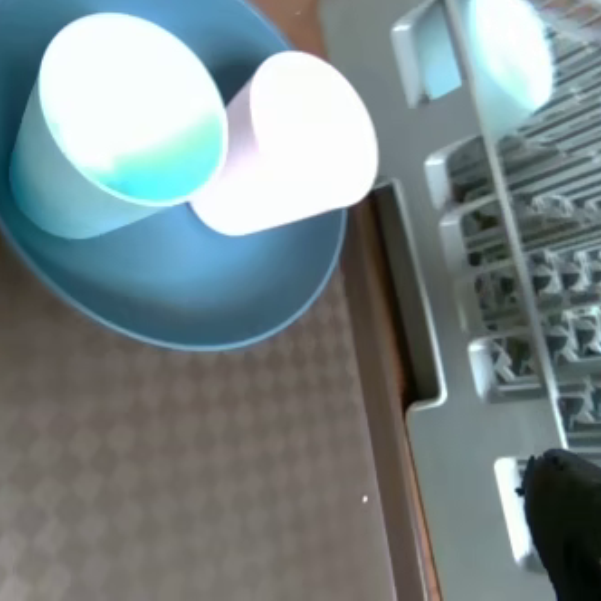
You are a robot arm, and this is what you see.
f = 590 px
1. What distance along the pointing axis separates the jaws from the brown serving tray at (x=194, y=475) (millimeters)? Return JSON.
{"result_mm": 148}
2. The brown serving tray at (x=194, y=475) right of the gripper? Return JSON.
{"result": false}
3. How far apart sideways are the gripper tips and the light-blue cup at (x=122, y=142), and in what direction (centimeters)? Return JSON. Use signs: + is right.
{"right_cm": -5.9}
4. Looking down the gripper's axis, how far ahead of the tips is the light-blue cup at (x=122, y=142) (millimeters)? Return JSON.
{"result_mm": 207}
